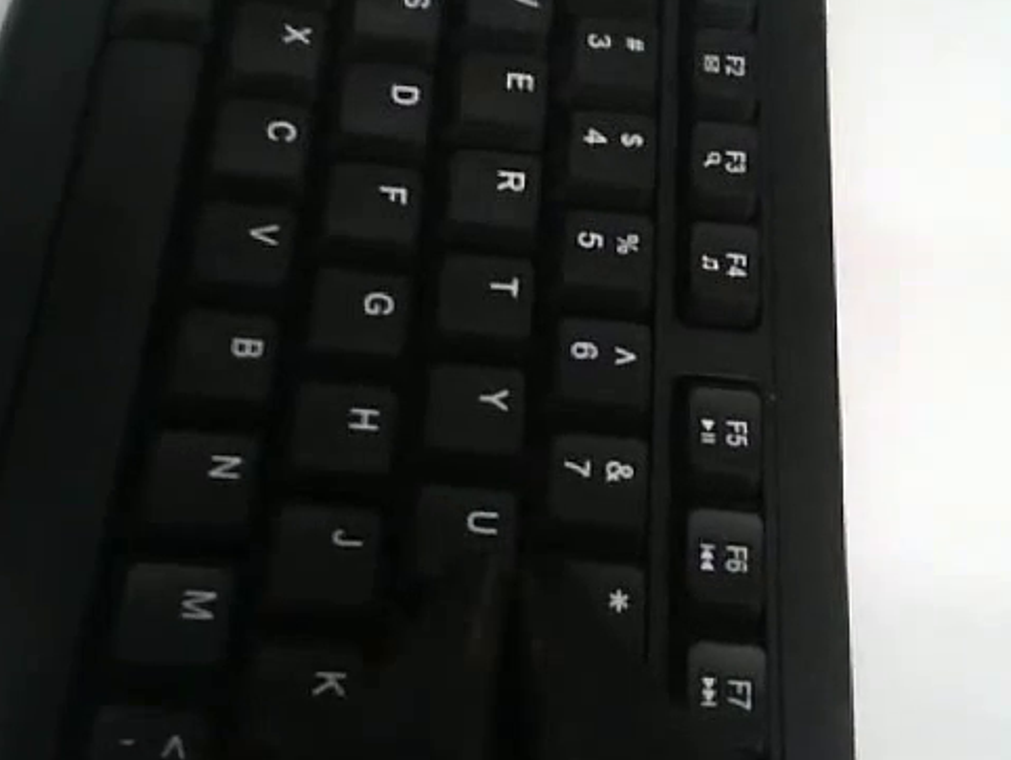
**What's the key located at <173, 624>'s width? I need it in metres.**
about 0.014 metres

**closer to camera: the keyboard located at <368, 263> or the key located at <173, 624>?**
the key

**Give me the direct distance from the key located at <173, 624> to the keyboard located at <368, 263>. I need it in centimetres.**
about 6.1 centimetres

